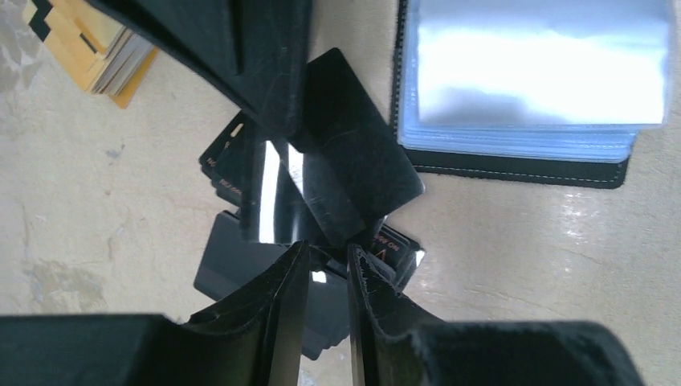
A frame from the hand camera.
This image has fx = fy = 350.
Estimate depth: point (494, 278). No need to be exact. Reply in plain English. Estimated at 179 mm.
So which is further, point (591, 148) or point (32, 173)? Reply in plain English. That's point (32, 173).
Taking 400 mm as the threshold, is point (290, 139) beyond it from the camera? No.
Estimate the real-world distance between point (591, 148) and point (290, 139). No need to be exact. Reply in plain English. Looks like 136 mm.
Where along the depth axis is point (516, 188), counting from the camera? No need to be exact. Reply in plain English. That's 167 mm.
